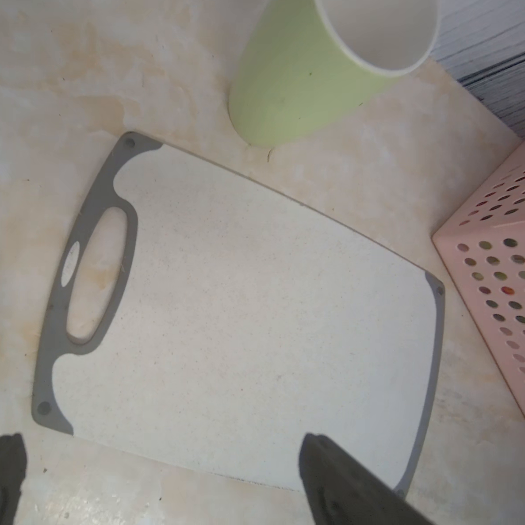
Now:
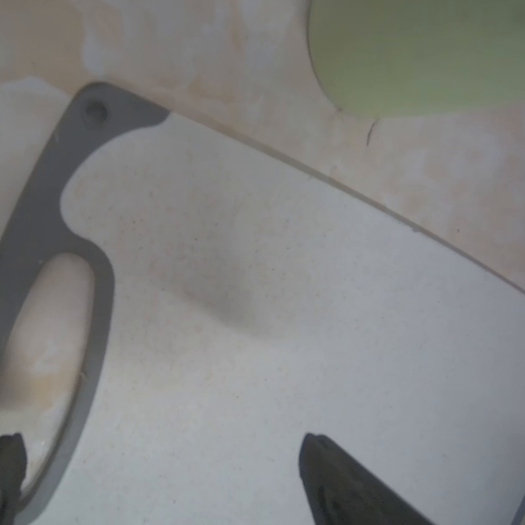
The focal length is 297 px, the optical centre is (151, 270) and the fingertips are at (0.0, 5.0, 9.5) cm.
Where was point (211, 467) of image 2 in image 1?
[193, 334]
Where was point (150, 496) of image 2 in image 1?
[158, 347]
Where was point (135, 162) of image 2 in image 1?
[147, 165]
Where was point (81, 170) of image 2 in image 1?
[122, 168]
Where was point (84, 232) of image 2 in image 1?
[124, 196]
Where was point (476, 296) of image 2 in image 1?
[352, 247]
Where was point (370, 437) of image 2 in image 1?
[295, 331]
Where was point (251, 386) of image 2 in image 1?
[214, 286]
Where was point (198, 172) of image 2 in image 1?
[178, 171]
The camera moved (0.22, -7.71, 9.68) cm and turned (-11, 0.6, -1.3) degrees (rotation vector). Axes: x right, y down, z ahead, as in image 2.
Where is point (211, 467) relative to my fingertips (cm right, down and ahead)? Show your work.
In image 1: (193, 334)
Lens distortion: small
With the camera's turn undone = (193, 334) rotated by (11, -0.6, 1.3) degrees = (188, 277)
Shift in y = 277 − 467 = -190 px
Pixels from centre = 277 − 270 = 7 px
Depth = (focal length × move down − pixels from centre × move ahead) / shift = (297 × (-7.71) − 7 × 9.68) / (-190) = (-2289.87 − 67.76) / (-190) = -2357.63 / (-190) = 12.4 cm
Right of the camera ≈ 2.5 cm
Down from the camera ≈ 7.7 cm
Offset = (right, down, depth) − fingertips = (2.5, 7.7, 12.4) − (0.0, 5.0, 9.5) = (2.5, 2.7, 2.9) cm
Between the fingers? no
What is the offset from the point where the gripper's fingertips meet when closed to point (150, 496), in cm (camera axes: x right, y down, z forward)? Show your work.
In image 1: (158, 347)
Lens distortion: small
With the camera's turn undone = (158, 347) rotated by (11, -0.6, 1.3) degrees = (154, 288)
Shift in y = 288 − 496 = -208 px
Pixels from centre = 288 − 270 = 18 px
Depth = (focal length × move down − pixels from centre × move ahead) / shift = (297 × (-7.71) − 18 × 9.68) / (-208) = (-2289.87 − 174.24) / (-208) = -2464.11 / (-208) = 11.8 cm
Right of the camera ≈ -0.1 cm
Down from the camera ≈ 8.4 cm
Offset = (right, down, depth) − fingertips = (-0.1, 8.4, 11.8) − (0.0, 5.0, 9.5) = (-0.1, 3.4, 2.3) cm
Between the fingers? no
